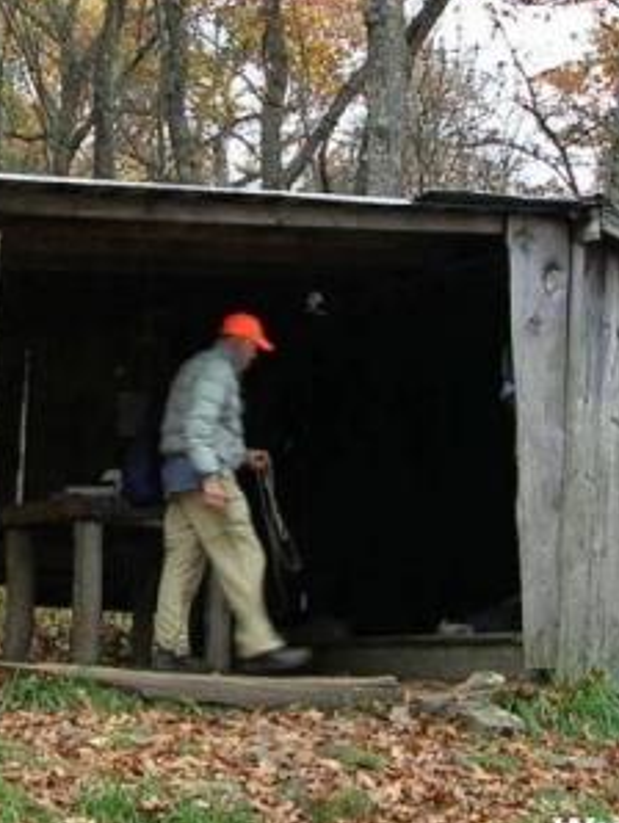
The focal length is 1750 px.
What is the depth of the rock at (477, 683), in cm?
981.6
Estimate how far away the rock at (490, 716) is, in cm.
928.1
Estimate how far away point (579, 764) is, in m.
8.664
